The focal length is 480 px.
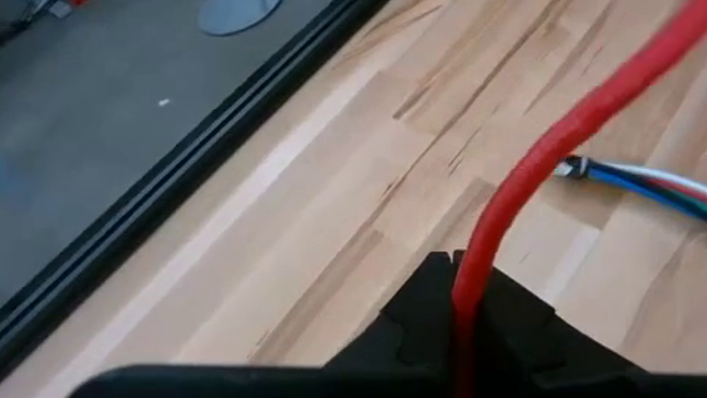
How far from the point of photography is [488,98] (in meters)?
0.35

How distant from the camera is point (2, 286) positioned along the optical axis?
1647 millimetres

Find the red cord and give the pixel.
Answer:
[589, 127]

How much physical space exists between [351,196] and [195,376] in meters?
0.31

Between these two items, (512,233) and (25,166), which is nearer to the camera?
(512,233)

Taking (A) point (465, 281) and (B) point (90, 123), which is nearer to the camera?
(A) point (465, 281)

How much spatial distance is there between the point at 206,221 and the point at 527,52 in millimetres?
283

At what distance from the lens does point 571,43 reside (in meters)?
0.36

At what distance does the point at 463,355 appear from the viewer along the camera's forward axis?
0.278 feet

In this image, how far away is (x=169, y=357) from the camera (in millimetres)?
319

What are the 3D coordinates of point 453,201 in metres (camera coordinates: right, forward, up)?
(0.067, 0.316, -0.002)

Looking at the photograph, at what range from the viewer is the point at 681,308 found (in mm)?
238

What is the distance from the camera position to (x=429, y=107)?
369 millimetres

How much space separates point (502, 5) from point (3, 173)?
7.255 ft

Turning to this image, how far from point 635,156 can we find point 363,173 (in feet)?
0.60

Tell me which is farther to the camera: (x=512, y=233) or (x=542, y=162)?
(x=512, y=233)

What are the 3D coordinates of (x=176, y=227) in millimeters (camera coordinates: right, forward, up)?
(-134, 379, -21)

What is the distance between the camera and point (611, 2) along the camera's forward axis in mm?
372
